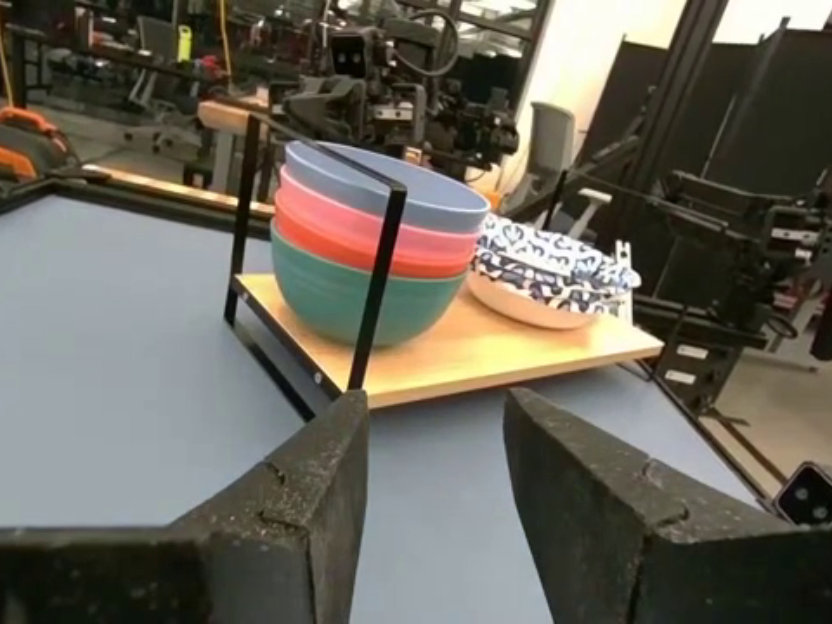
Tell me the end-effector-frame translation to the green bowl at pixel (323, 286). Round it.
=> 0.05 m left; 0.05 m down; 0.25 m forward
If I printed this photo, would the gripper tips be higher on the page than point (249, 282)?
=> no
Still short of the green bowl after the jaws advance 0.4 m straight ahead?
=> no
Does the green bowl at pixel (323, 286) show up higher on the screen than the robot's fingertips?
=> yes
